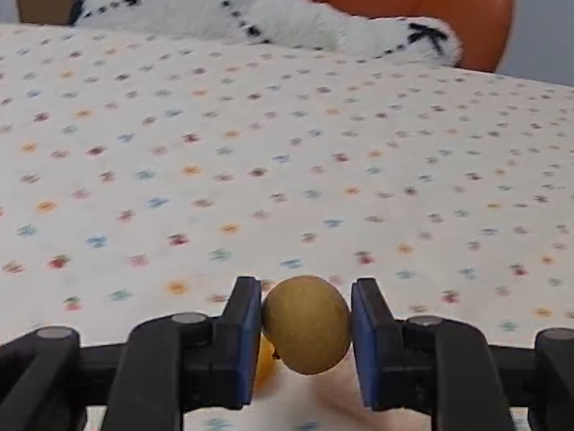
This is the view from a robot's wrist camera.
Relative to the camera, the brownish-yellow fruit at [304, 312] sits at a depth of 146 mm.
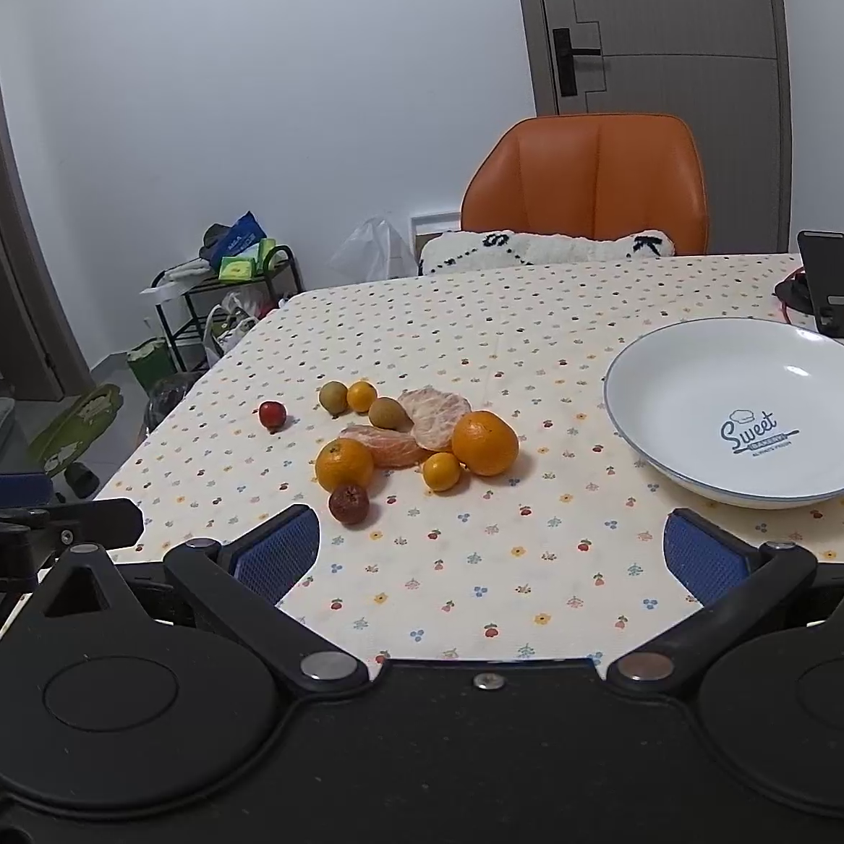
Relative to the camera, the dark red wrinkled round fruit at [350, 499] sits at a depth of 320 mm.
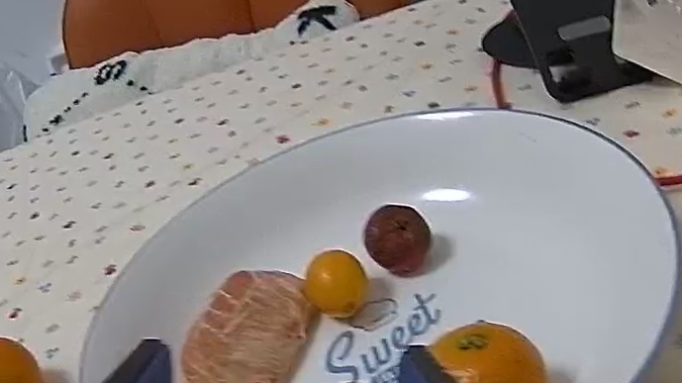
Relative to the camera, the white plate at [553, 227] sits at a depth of 257 mm.
